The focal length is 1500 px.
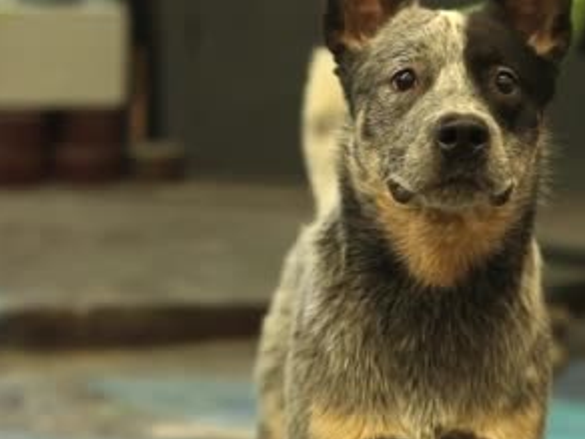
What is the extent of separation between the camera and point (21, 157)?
487 cm

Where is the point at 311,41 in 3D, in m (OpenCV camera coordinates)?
(0.07, -0.62, 5.24)

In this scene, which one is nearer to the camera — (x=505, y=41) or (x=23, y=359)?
(x=505, y=41)

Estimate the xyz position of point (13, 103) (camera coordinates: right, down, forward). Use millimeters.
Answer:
(-880, -366, 4843)

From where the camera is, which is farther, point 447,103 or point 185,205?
point 185,205

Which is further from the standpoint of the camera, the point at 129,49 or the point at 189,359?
the point at 129,49

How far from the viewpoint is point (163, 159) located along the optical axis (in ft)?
16.4

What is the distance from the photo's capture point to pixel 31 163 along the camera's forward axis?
489 centimetres

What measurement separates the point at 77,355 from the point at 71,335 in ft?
0.20

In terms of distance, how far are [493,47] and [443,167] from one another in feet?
0.50

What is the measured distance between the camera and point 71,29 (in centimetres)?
482

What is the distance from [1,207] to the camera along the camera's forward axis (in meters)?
4.45

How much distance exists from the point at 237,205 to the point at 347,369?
2.95 meters

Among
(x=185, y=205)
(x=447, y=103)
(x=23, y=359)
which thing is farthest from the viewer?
(x=185, y=205)

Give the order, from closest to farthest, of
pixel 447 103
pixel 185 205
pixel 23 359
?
pixel 447 103 → pixel 23 359 → pixel 185 205

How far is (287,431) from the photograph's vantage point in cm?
167

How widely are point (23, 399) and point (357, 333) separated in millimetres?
1380

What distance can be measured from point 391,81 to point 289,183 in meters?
3.44

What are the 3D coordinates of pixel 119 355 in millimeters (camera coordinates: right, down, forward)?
(-361, 285, 3174)

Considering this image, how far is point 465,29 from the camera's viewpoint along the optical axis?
5.06 ft

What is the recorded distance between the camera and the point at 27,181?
4.89m

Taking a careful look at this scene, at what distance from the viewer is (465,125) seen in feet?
4.70

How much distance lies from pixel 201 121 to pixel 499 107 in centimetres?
385
